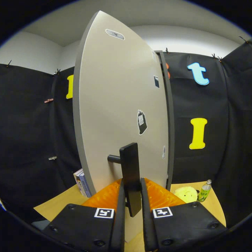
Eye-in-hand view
Operator: For this image, determine the depth of the spot at (48, 113). In m, please. Round it. Use a full sentence.
Robot: As far as I can tell, the spot at (48, 113) is 1.00 meters from the camera.
Operator: Figure out whether the spot at (47, 75) or the bottle at pixel (204, 191) is nearer the camera. Use a full sentence.
Robot: Of the two, the bottle at pixel (204, 191) and the spot at (47, 75), the one nearest the camera is the bottle at pixel (204, 191).
Operator: For this image, is the spot at (220, 97) less than 0.5 meters away from the camera? Answer yes or no.
Robot: No.
Operator: Compare the depth of the spot at (181, 97) and the spot at (50, 131). Which is farther? Use a full sentence.
Robot: Of the spot at (181, 97) and the spot at (50, 131), the camera is farther from the spot at (50, 131).
Operator: Measured from the camera, is the spot at (210, 192) farther than the spot at (161, 73)? Answer yes or no.
Robot: Yes.
